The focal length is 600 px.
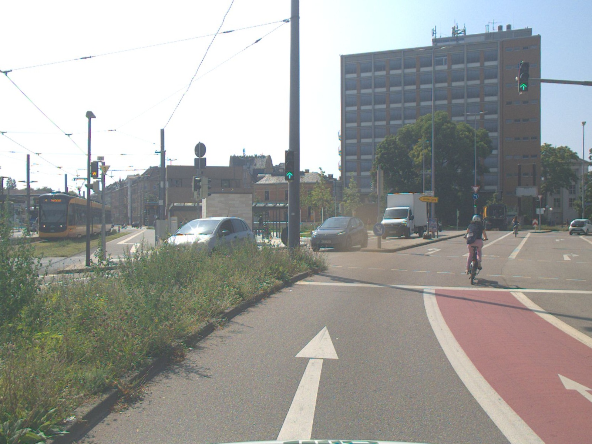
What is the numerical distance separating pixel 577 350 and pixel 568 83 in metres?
12.6

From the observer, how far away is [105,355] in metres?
5.69

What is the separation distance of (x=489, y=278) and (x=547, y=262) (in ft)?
22.5

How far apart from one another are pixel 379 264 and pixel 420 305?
28.2 feet

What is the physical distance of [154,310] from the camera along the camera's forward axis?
6.26 metres

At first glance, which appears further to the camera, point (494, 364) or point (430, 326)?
point (430, 326)

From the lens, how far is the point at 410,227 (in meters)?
43.6

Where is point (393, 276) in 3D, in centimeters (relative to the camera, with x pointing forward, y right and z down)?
(1558, 255, 136)

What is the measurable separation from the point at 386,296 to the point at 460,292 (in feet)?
6.26

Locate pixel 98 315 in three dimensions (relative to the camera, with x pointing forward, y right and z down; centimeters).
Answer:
(662, -218, 98)

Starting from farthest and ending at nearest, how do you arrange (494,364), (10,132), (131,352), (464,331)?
1. (10,132)
2. (464,331)
3. (494,364)
4. (131,352)

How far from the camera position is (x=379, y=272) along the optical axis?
16.6 meters

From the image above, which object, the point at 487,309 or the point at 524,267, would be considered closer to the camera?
the point at 487,309

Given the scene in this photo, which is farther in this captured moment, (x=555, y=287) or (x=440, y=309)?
(x=555, y=287)

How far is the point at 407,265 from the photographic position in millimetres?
19213

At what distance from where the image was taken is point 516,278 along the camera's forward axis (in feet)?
50.2

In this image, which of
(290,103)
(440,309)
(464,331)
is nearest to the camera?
(464,331)

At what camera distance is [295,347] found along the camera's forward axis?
23.1ft

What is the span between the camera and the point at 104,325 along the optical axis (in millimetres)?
5873

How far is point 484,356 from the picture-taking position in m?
6.80

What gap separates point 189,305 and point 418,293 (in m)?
6.05

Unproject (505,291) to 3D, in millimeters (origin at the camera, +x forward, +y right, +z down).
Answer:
(12933, 4546, 1437)

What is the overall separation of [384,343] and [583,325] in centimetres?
352
